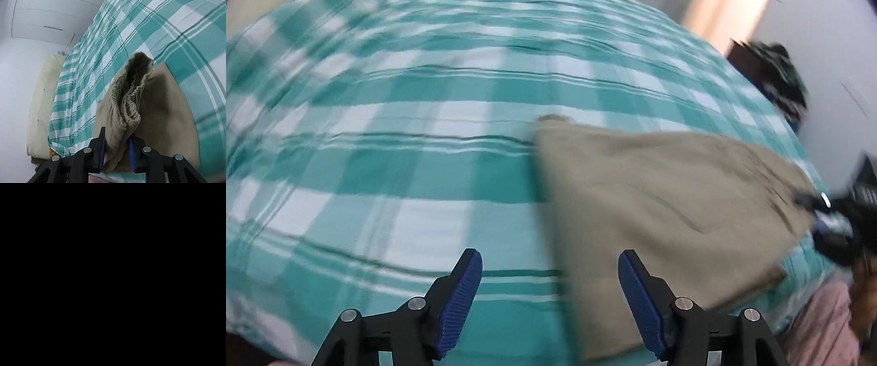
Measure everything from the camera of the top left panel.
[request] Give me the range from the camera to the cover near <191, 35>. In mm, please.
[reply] The depth is 153mm.
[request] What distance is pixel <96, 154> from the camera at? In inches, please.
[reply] About 2.9in from the camera.
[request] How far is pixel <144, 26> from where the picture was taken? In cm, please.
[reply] I'd say 29.9cm.
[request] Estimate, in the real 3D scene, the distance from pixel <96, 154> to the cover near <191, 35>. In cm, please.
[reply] Looks like 25.8cm.
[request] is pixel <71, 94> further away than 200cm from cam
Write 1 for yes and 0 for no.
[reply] 0
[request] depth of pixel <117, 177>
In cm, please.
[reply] Somewhere near 23.7cm.
